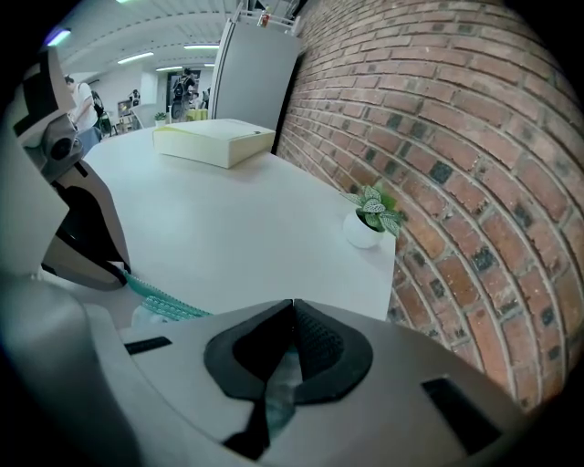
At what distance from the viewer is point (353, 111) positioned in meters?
0.371

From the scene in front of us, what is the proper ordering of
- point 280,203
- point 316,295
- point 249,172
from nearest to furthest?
point 316,295
point 280,203
point 249,172

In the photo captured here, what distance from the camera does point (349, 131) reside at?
40.7 centimetres

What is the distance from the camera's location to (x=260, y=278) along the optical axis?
130 millimetres

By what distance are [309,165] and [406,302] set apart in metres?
0.684

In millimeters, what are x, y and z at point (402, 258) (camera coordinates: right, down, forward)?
(263, 64, 279)

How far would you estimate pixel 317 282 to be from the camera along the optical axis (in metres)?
0.144

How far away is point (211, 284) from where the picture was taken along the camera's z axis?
111 millimetres

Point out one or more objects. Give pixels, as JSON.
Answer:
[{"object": "zipper", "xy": [154, 295]}]

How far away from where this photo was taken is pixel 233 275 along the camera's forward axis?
123 mm

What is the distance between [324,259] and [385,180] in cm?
30.2

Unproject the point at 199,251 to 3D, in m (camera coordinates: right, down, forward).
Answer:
(-0.099, 0.020, 0.128)

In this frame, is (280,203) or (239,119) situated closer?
(280,203)

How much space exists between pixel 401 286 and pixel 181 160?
59.7 cm

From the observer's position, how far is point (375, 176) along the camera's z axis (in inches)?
13.37

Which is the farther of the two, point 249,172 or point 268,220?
point 249,172

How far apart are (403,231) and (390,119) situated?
0.304 metres

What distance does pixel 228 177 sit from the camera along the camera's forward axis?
0.238m
